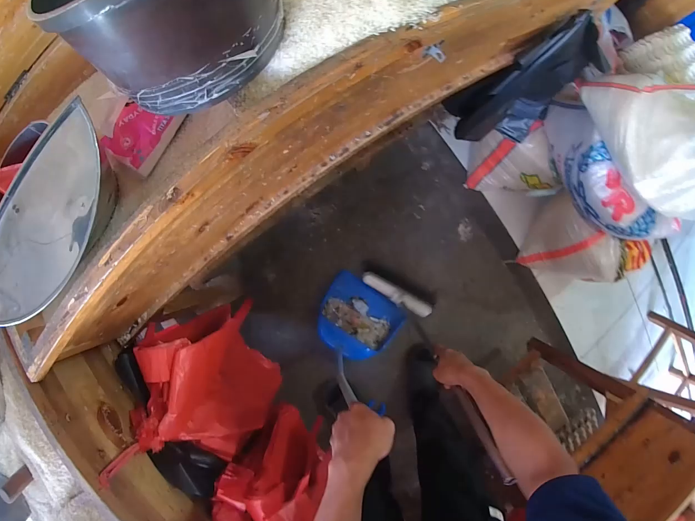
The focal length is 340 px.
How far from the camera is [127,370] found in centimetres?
52.5

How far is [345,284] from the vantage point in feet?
3.656

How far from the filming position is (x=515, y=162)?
0.884m

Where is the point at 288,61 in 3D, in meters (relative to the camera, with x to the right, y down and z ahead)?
(-0.063, -0.199, 0.298)

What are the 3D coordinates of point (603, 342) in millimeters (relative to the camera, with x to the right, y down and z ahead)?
(1002, 310, 1041)

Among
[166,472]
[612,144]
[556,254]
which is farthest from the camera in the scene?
[556,254]

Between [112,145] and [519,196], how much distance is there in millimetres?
1111

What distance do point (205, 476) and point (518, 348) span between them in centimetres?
106.9

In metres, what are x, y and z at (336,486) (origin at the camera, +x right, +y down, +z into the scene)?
(-0.019, 0.252, 0.324)

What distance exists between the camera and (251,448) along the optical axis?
589mm

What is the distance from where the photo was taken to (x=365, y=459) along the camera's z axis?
1.122 ft

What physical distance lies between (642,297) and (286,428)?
1480mm

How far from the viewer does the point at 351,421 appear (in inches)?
15.72

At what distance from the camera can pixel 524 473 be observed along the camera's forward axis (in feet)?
1.071

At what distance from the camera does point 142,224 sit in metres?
0.291

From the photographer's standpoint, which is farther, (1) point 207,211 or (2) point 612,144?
(2) point 612,144

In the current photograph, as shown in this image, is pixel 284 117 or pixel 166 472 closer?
pixel 284 117

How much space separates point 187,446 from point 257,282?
2.275 feet

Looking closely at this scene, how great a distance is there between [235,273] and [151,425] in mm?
711

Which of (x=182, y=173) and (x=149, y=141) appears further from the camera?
(x=149, y=141)

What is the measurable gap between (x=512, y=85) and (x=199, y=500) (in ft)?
3.425

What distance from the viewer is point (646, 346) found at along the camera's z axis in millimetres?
1026

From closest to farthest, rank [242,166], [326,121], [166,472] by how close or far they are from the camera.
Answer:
[242,166] < [326,121] < [166,472]
